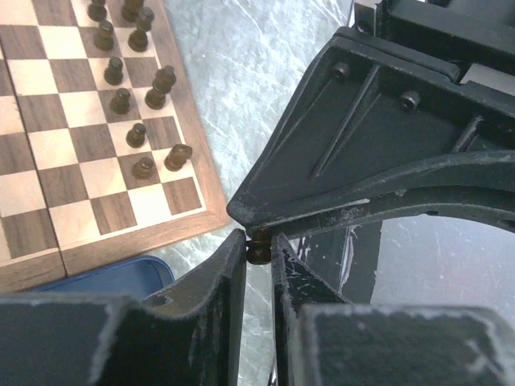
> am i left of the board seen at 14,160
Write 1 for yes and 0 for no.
0
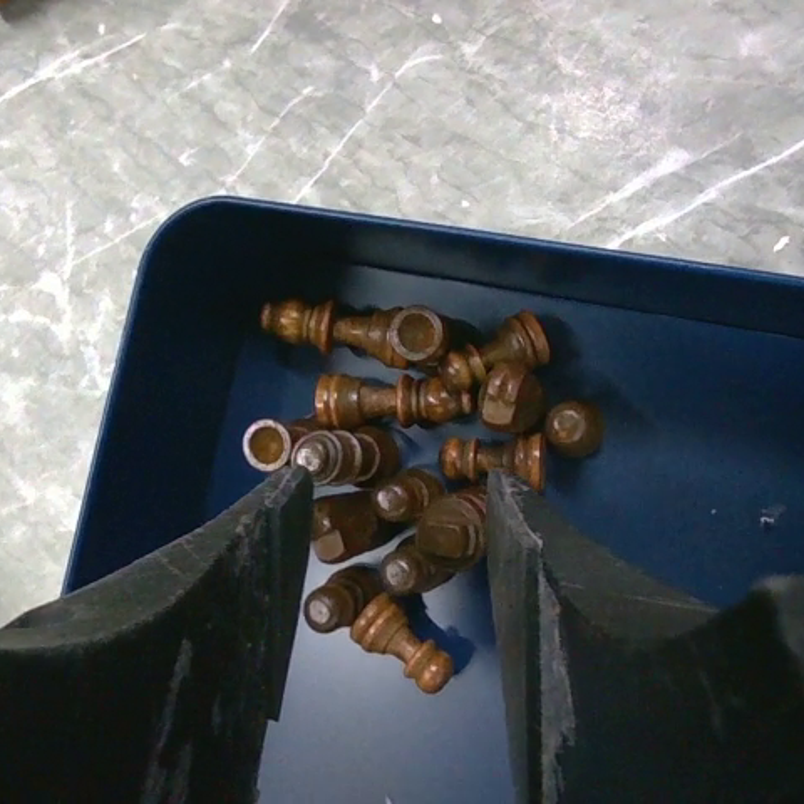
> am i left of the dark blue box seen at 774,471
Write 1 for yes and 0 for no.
1
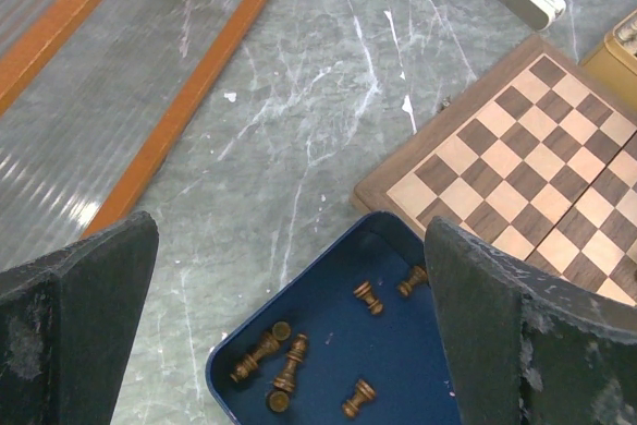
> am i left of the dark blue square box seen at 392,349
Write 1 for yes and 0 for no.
1
